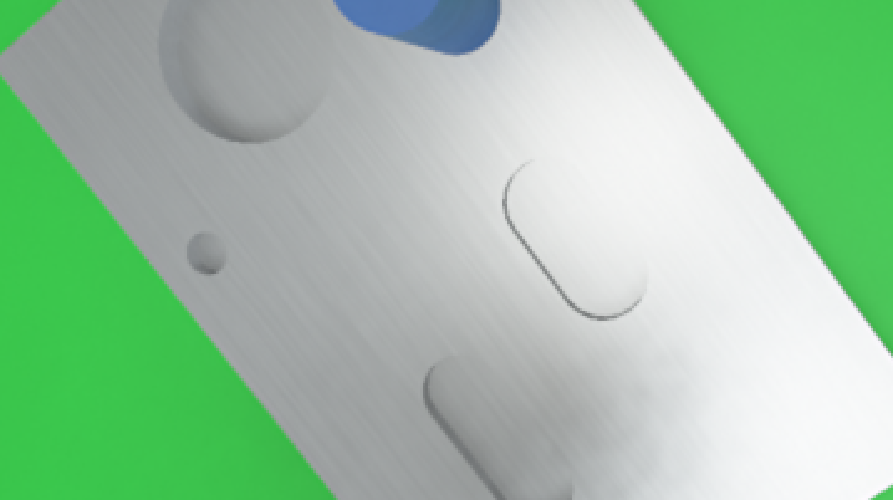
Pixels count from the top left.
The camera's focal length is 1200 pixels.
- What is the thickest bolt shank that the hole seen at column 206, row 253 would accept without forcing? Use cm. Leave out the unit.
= 1.0
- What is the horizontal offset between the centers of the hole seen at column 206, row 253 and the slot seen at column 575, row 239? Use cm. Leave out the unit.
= 8.6
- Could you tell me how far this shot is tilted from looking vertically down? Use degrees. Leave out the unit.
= 13
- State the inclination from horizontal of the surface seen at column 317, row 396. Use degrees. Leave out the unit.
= 0
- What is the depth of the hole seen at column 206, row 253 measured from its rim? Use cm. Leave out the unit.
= 0.7
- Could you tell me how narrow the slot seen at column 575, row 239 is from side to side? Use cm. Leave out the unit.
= 2.1
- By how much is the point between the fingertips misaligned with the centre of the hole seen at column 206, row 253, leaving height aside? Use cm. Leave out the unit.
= 10.2
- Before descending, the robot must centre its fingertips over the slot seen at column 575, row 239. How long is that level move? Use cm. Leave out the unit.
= 4.7
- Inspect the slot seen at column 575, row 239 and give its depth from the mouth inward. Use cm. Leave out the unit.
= 0.6
